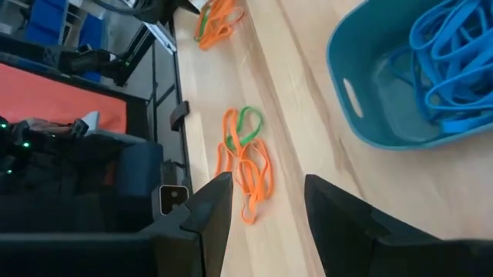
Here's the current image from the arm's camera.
Operator: For alignment with the teal basket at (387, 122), is a rightward move of the end effector required? Answer yes or no.
Robot: yes
